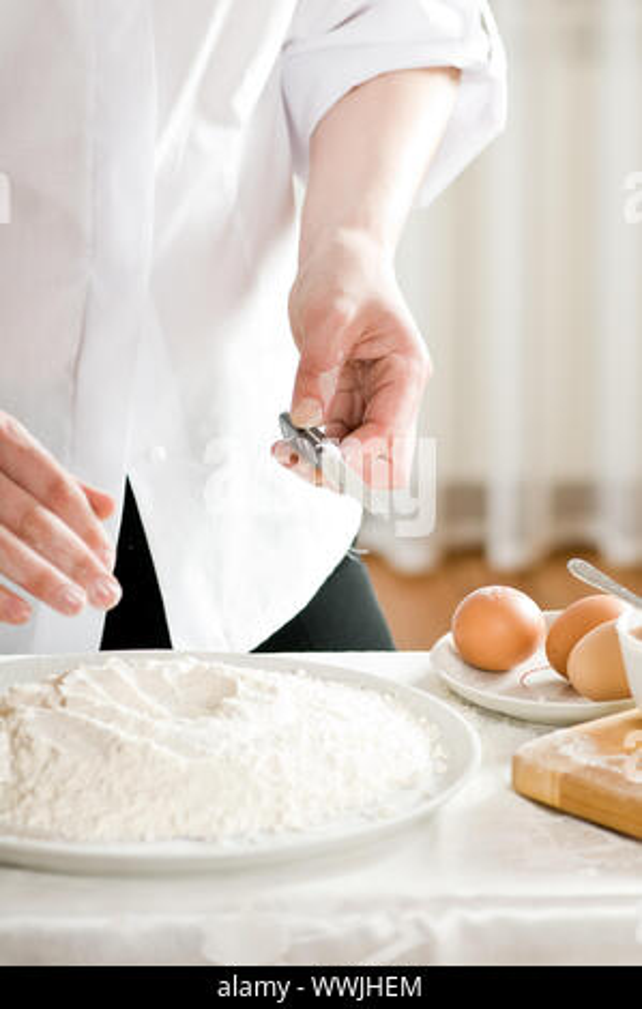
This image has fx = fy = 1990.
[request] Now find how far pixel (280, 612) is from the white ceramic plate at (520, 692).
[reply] 22.6 cm
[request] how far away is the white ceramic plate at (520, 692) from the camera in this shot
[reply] 109.0 cm
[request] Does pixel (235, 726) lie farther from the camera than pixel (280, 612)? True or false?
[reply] false
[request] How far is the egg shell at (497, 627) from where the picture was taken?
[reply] 110.6 cm
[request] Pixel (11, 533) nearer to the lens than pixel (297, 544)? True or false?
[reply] true
